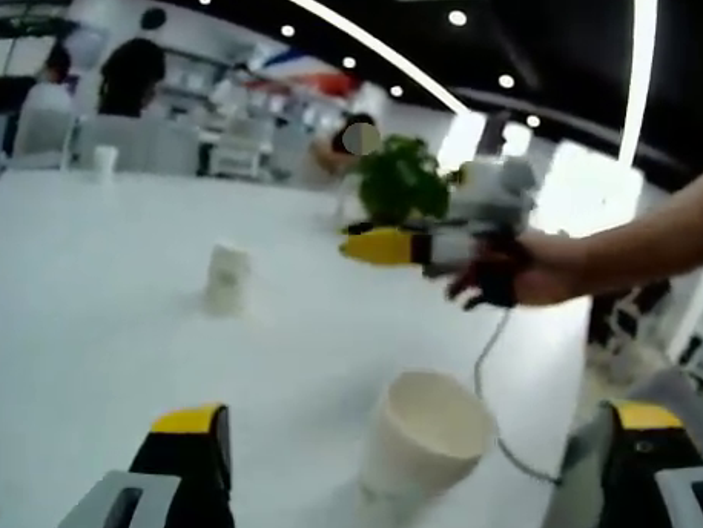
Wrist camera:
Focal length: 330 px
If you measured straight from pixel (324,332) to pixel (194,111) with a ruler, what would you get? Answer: 185.8 inches
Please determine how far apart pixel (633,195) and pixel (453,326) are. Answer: 200.5 inches
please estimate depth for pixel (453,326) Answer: 21.7 inches
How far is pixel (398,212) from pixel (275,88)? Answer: 182.5 inches
